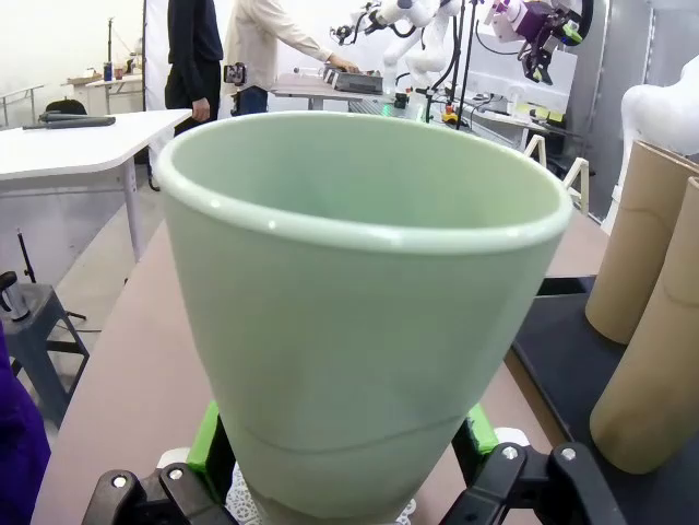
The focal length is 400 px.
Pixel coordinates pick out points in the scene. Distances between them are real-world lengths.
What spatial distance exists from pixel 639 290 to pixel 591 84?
391.9 cm

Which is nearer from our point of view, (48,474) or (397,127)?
(397,127)

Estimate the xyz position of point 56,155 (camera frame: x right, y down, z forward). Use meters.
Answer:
(-0.619, -0.235, 0.655)

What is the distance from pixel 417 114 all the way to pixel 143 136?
5.150 ft

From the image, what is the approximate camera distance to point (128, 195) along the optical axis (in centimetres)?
91.8

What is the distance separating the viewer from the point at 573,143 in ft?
10.659

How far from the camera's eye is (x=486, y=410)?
0.218m

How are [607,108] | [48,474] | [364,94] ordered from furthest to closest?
[607,108] > [364,94] > [48,474]

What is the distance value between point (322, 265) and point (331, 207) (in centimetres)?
6.1

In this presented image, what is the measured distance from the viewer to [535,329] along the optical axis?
287 millimetres

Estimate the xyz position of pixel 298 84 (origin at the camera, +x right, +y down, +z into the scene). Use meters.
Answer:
(-0.263, -0.975, 1.961)

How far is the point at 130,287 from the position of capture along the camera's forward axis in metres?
0.289

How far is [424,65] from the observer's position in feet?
6.167

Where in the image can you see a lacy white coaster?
(250, 505)

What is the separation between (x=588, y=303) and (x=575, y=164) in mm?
1269

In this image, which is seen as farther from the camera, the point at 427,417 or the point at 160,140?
the point at 160,140

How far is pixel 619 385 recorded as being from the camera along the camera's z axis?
0.583 feet

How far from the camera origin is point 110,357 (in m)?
0.222
